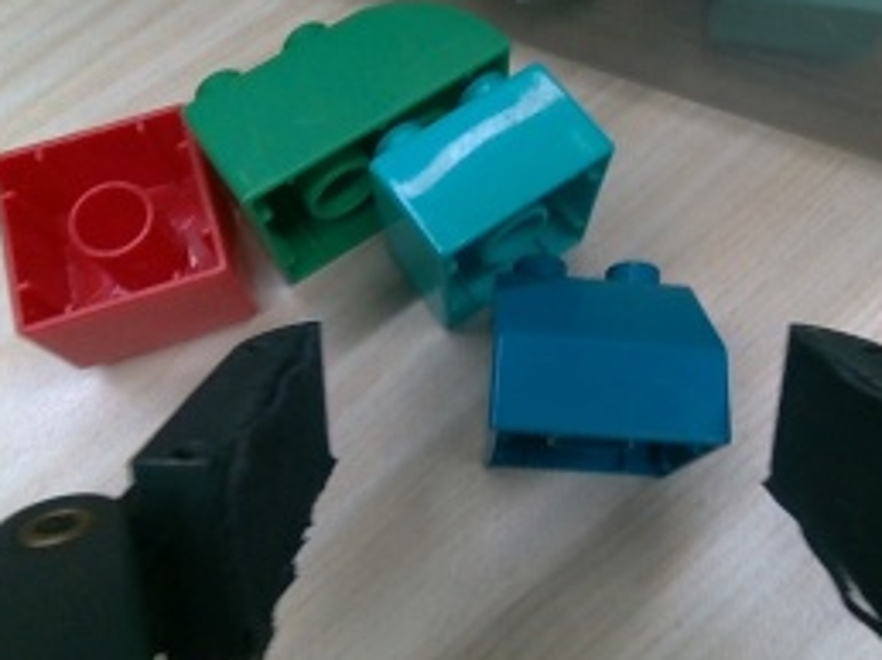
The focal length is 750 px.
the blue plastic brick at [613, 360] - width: 3 cm.
